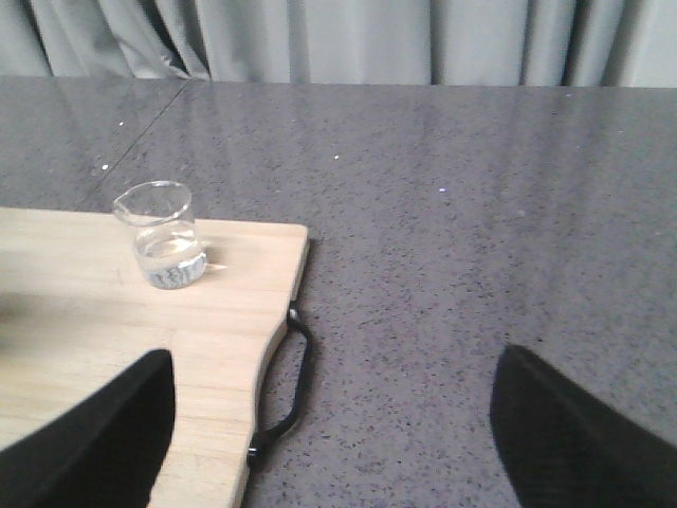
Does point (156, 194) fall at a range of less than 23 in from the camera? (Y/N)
Y
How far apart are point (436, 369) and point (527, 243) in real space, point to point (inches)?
Around 5.9 in
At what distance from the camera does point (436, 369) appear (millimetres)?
Around 322 mm
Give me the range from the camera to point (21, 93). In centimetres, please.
Around 67.7 cm
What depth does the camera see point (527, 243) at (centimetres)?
Around 41.4 cm
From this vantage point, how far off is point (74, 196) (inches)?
Around 19.1 in
